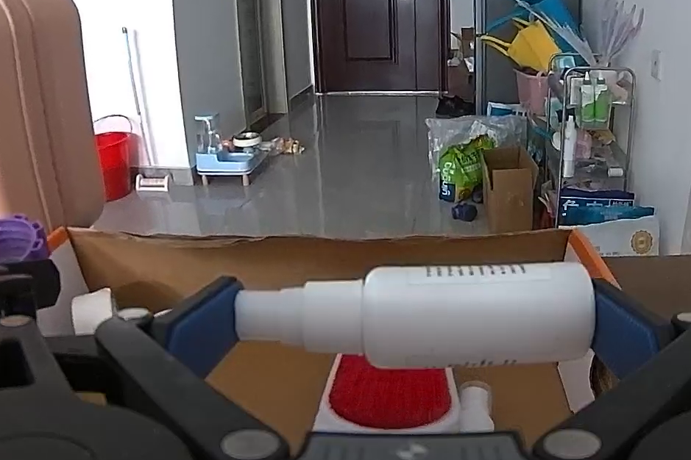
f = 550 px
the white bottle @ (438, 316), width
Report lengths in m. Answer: That'd be about 0.024 metres.
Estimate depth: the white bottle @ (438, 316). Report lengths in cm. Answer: The camera is 12.2 centimetres from the white bottle @ (438, 316).
